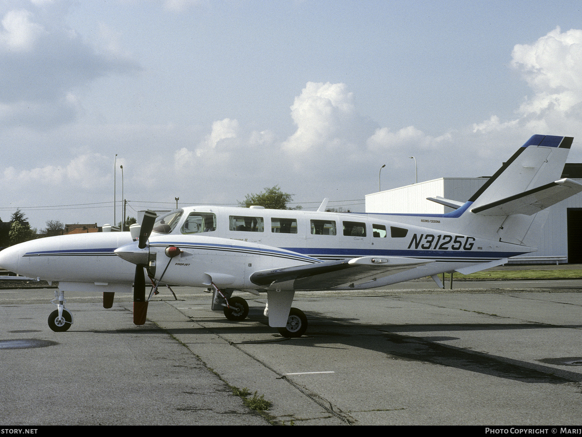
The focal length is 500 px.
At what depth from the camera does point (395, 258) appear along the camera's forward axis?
954cm

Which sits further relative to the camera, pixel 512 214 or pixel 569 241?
pixel 569 241

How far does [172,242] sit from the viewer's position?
11190 millimetres

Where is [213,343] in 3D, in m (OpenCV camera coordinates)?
(-1.61, 2.59, 10.46)

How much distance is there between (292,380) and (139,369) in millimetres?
2470

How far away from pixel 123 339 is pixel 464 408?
23.8ft

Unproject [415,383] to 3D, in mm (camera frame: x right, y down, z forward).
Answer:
(1791, 2377, 7241)

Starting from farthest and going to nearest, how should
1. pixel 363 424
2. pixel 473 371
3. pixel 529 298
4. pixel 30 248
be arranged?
pixel 529 298, pixel 30 248, pixel 473 371, pixel 363 424

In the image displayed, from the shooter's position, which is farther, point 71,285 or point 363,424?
point 71,285

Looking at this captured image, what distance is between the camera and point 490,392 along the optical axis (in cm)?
676

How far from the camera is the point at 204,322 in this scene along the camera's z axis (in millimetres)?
13538

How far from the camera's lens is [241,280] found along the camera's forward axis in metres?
11.4

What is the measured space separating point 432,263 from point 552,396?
7760 millimetres

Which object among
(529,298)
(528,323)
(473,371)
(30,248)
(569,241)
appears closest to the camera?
(473,371)

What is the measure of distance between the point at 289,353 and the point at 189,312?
6756mm

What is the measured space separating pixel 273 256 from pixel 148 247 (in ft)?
9.16

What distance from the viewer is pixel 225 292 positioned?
13.9 metres

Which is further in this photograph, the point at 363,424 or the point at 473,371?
the point at 473,371

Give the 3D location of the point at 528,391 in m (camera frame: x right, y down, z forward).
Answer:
(3.20, 2.34, 6.77)

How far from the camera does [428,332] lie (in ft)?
40.8

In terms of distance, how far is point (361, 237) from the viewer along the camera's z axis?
13.6 m

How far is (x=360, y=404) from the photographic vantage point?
618cm

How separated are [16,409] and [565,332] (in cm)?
1168
